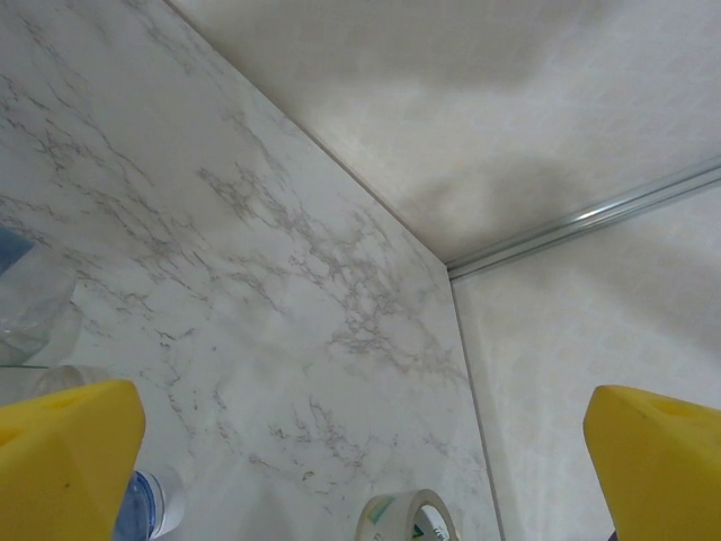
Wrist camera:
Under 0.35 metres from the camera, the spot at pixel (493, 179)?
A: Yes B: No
B
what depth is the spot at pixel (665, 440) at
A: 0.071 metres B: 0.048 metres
A
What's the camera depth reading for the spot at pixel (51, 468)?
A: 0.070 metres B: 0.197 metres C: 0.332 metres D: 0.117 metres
A
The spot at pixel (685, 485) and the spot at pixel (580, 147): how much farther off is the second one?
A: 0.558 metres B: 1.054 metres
A
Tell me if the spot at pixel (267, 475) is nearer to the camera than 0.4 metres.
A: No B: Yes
B
